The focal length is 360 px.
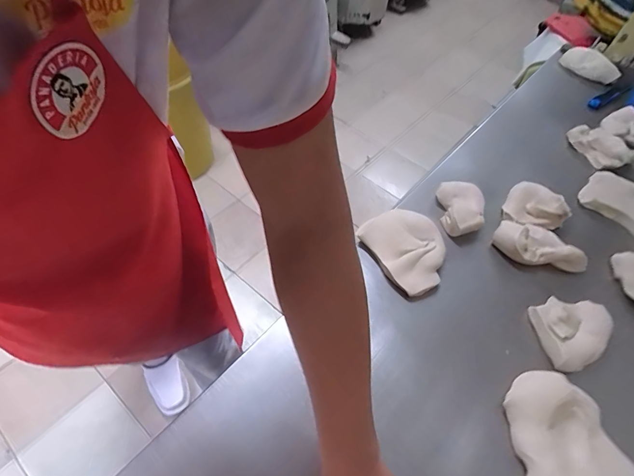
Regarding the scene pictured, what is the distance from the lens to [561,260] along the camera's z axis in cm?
65.8

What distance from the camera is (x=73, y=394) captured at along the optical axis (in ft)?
4.34

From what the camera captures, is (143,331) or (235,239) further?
(235,239)

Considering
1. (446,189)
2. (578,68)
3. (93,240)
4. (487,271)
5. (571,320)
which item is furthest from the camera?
(578,68)

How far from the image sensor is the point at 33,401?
4.124 feet

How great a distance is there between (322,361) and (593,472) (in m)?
0.39

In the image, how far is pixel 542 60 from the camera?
1.45 meters

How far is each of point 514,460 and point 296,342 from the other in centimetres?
35.1

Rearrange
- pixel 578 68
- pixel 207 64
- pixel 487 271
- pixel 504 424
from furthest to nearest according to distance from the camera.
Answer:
pixel 578 68
pixel 487 271
pixel 504 424
pixel 207 64

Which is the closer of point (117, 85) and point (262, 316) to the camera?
point (117, 85)

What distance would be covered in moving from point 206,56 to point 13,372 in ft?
5.22

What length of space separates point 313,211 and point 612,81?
1288 mm

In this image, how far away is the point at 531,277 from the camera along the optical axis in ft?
2.16

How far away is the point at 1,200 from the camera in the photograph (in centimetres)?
20.6

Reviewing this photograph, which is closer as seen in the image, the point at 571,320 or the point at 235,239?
the point at 571,320

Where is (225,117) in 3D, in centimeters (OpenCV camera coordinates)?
(-6.0, -7.9, 23.8)

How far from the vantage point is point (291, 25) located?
8.42 inches

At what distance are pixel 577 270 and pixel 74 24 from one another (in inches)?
30.70

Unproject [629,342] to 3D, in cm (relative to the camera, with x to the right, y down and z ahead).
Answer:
(54.1, 18.1, 62.2)

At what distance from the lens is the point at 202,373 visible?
0.99 metres

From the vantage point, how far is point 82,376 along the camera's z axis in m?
1.36

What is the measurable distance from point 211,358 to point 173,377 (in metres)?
0.57

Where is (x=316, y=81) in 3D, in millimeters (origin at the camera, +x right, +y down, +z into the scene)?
(0, -102, 235)
